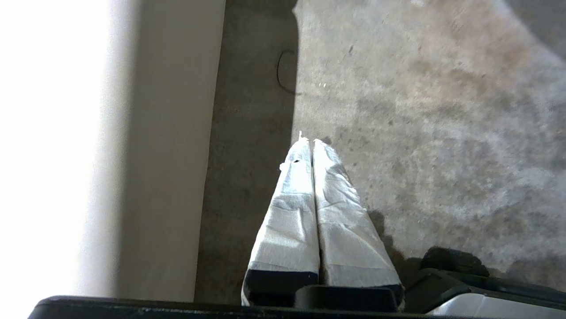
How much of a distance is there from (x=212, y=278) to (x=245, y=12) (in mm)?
544

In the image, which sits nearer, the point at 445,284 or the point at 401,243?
the point at 445,284

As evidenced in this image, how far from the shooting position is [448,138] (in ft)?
1.935

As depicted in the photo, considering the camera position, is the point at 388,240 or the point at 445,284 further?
the point at 388,240

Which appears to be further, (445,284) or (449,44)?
(449,44)

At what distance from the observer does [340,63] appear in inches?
23.07

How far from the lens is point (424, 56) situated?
589 mm

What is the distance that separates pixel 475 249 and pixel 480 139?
228 mm

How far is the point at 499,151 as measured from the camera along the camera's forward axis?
1.942ft

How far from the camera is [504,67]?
592 millimetres

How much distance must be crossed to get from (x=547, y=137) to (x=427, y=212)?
299 millimetres

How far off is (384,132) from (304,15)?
29.0cm

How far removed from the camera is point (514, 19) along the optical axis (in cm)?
59.3

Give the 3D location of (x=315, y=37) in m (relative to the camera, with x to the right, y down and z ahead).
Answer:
(0.066, -0.260, 0.585)

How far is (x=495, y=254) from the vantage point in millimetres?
592

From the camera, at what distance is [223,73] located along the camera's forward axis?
0.583m

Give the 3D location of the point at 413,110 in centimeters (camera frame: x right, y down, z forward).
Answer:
(27.0, -11.2, 58.9)

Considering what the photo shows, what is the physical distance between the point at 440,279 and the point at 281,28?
0.520 meters

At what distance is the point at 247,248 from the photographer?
1.917 ft

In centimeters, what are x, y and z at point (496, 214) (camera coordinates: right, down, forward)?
(44.5, 10.2, 59.2)

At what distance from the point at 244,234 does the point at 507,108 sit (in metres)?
0.606
